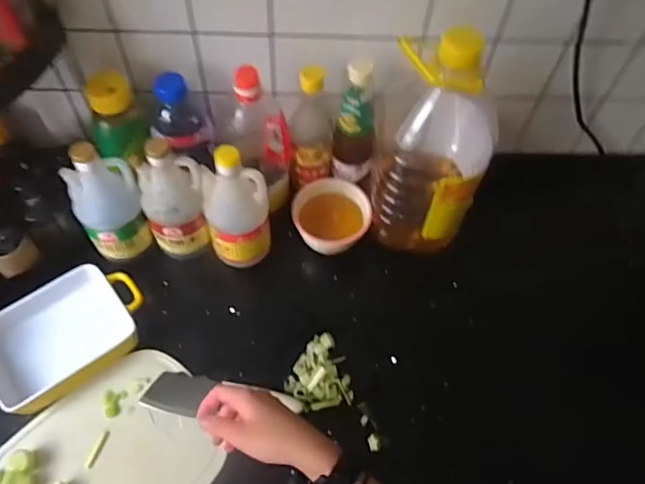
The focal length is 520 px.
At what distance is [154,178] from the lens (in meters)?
0.69

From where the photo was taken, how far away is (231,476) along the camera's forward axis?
2.162ft

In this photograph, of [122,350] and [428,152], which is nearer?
[122,350]

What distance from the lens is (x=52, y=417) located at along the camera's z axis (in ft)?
2.22

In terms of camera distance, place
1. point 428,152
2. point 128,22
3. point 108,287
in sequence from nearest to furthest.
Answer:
point 128,22
point 108,287
point 428,152

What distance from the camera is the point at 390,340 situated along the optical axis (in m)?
0.75

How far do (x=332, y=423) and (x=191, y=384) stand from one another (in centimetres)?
19.9

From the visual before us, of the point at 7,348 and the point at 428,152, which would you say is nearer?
the point at 7,348

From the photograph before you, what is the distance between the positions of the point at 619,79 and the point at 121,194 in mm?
747

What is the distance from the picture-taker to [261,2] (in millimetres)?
645

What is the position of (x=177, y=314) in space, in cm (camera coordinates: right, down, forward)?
(-21.4, 10.7, 76.1)

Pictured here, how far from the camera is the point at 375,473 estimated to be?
0.65 metres

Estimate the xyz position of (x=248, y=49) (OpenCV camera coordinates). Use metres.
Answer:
(-0.101, -0.263, 0.708)

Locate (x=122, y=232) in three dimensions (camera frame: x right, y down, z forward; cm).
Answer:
(-28.1, -1.3, 72.7)

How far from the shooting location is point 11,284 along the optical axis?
2.509ft

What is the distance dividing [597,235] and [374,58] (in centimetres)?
43.2

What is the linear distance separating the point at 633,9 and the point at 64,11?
2.437 feet

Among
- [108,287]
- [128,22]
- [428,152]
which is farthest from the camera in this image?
[428,152]

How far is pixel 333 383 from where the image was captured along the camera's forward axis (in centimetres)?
70.2

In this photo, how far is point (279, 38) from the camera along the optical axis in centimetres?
68.8

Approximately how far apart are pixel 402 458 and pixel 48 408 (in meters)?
0.47

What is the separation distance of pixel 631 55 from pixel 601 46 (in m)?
0.05
